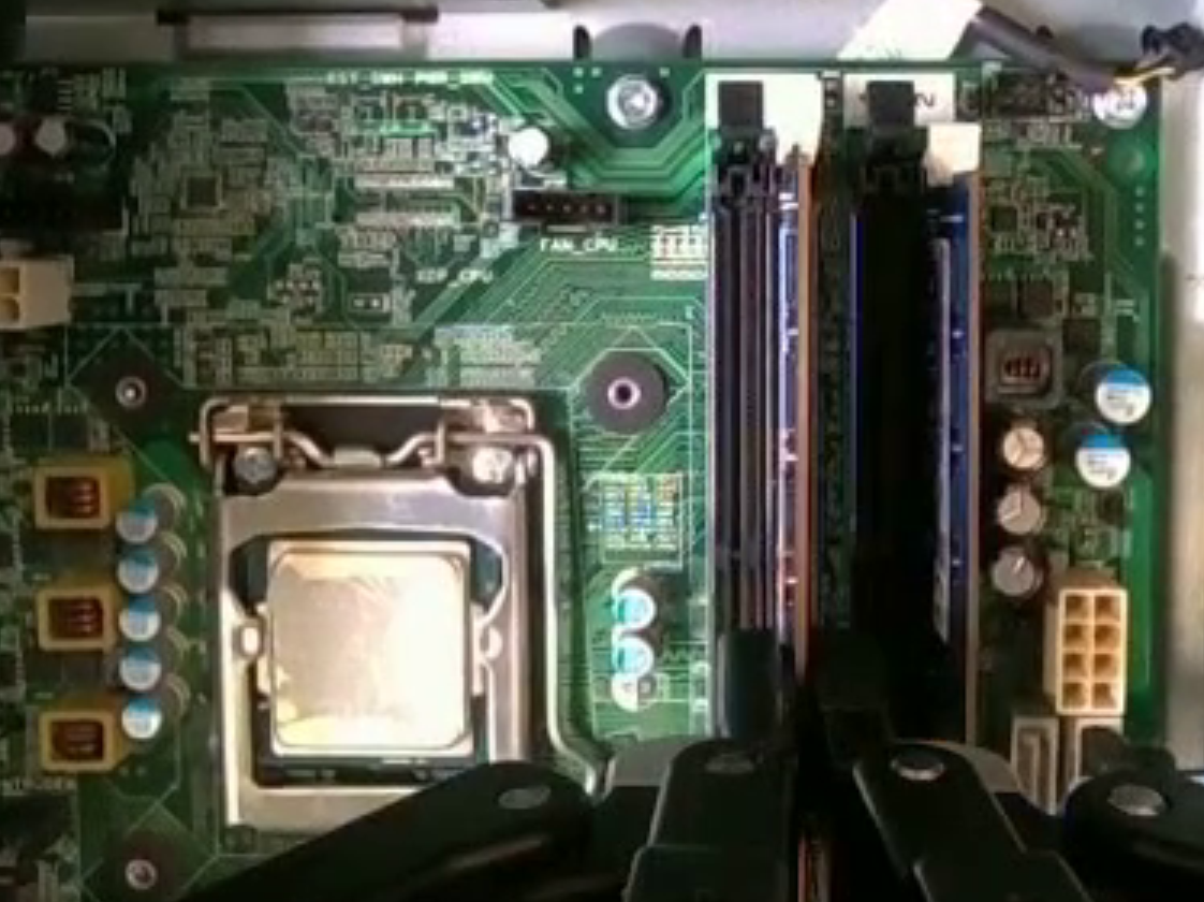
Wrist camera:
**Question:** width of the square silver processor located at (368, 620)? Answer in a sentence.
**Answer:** The real-world width of the square silver processor located at (368, 620) is close to 3.1 cm.

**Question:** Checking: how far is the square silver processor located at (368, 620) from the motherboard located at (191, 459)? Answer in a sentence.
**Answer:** As the crow flies, the square silver processor located at (368, 620) to the motherboard located at (191, 459) is 3.7 cm.

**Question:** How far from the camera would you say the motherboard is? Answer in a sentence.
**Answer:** By my estimate, the motherboard is 19.3 cm from the camera.

